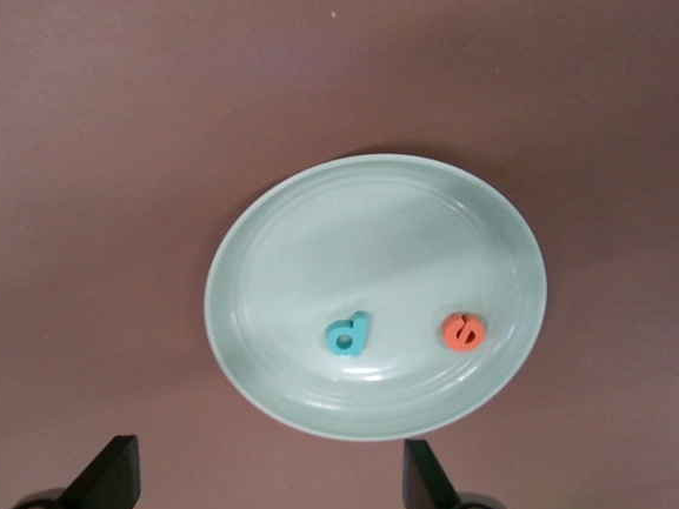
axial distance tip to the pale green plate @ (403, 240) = 4.4 in
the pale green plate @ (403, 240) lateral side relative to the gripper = right
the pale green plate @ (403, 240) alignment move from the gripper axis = right by 2.7 in, up by 2.9 in
